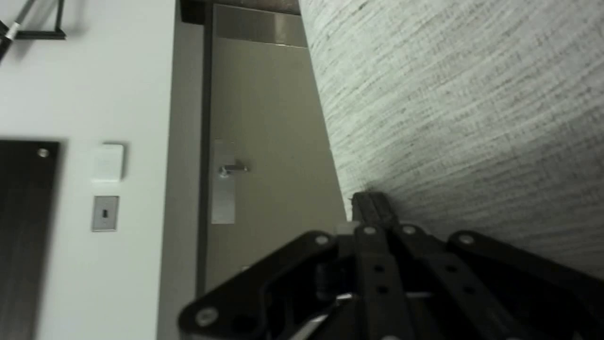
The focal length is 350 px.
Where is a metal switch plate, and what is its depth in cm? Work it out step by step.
Location: (105, 202)
Endpoints: (103, 231), (106, 196)
Span in the image = √((106 - 103)² + (231 - 196)²) = 35 px
Real span ≈ 11.2 cm
Depth = focal length × real span / span in the image = 350 × 11.2 / 35 = 112.0 cm
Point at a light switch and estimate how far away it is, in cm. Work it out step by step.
Location: (110, 151)
Endpoints: (107, 181), (109, 144)
Span in the image = √((109 - 107)² + (181 - 144)²) = 37 px
Real span ≈ 12.9 cm
Depth = focal length × real span / span in the image = 350 × 12.9 / 37 = 122.0 cm
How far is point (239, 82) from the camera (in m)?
1.946
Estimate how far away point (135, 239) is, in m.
1.124
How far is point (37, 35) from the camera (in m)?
1.211
